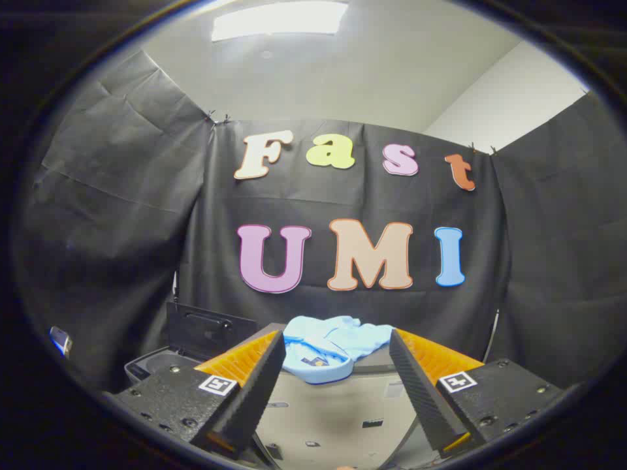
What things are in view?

Colourful letters, black curtains, blue cloth, gripper jaws, ceiling light

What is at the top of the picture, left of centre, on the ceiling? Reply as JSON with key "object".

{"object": "ceiling light"}

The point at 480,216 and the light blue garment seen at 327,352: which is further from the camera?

The point at 480,216.

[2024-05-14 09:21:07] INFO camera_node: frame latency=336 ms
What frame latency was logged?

336 ms

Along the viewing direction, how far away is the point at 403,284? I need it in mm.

About 740 millimeters.

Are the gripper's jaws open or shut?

The gripper's jaws are open.

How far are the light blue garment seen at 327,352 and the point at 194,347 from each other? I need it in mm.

About 517 millimeters.

